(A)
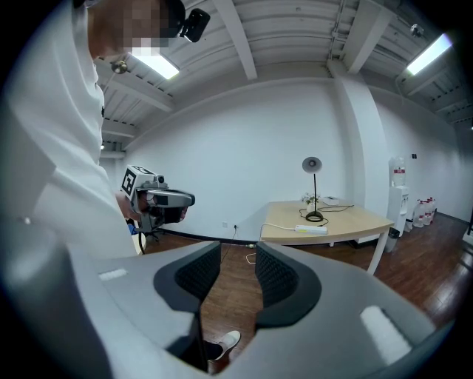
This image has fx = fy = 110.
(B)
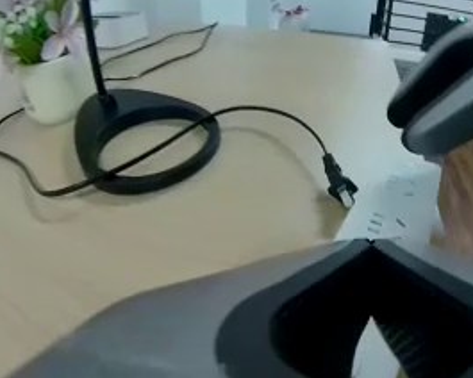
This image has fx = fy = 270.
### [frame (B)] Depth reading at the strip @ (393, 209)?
0.17 meters.

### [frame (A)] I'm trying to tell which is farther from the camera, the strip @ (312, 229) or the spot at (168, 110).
The spot at (168, 110).

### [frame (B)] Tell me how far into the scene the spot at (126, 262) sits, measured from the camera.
0.21 meters.

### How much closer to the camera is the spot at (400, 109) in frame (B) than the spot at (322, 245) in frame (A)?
1.15 meters.

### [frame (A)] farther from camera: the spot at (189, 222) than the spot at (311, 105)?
Yes.

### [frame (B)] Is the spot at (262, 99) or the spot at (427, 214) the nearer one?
The spot at (427, 214).

